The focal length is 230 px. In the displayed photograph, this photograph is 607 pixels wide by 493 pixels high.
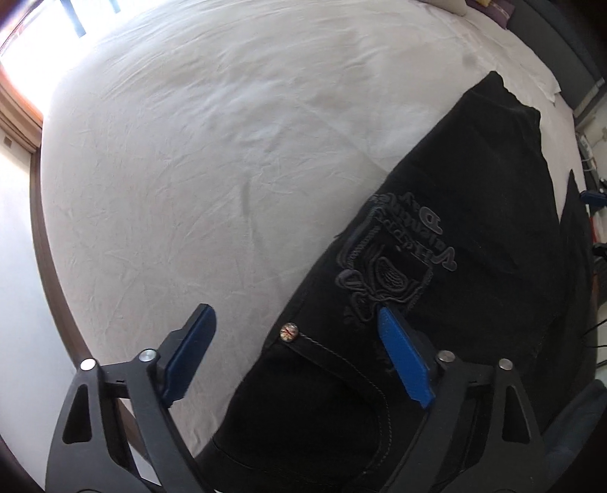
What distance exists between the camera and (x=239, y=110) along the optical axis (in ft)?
0.528

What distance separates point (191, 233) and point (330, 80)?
0.589 feet

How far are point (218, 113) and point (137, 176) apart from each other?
0.084 meters

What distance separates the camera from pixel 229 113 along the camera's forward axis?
160mm

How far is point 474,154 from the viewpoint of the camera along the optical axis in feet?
0.553

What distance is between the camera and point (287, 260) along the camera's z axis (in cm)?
14.2

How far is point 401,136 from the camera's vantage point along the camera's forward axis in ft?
0.553

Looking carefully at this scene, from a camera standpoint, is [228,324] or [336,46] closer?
[228,324]

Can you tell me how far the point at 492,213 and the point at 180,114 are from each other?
0.289m

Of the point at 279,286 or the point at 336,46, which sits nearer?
the point at 279,286

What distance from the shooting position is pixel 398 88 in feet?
0.608

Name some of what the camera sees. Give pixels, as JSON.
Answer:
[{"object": "rivet", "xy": [289, 331]}, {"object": "embroidered crest", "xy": [394, 257]}]

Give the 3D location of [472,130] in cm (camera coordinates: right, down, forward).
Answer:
(18.2, -12.6, 17.7)

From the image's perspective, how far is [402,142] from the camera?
0.550 feet

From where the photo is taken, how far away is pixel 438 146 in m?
0.164

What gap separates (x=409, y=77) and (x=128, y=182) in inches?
11.87

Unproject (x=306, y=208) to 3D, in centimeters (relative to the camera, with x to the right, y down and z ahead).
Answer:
(0.4, -2.6, 14.8)
